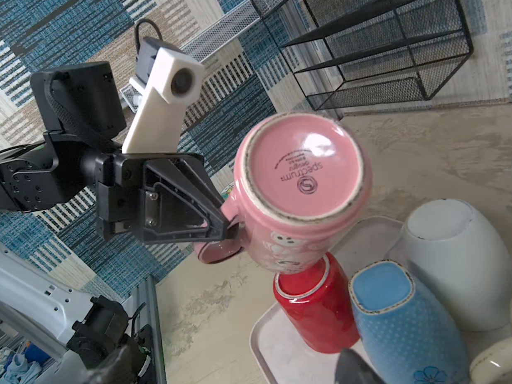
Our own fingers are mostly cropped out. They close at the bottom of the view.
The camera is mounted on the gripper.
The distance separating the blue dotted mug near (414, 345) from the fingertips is 0.20 m.
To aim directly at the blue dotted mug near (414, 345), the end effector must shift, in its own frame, down.
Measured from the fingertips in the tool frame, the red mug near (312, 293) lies 0.08 m right, 0.13 m down and 0.17 m forward.
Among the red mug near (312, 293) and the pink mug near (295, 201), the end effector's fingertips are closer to the pink mug.
